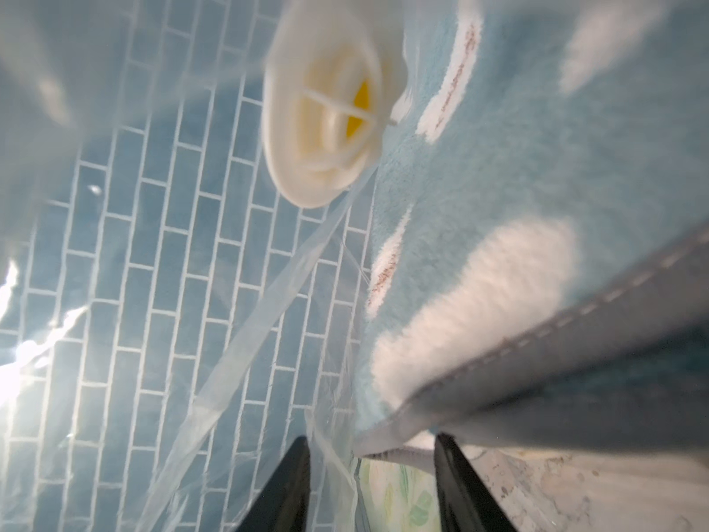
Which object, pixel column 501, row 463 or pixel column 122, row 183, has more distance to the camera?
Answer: Pixel column 122, row 183.
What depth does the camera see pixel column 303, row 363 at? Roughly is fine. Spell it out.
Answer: Fifty-five centimetres.
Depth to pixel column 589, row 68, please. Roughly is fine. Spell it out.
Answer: Five centimetres.
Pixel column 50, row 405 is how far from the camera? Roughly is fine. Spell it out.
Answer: Forty-eight centimetres.
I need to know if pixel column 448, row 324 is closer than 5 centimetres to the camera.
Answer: No.
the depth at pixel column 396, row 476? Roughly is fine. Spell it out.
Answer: Thirty-five centimetres.
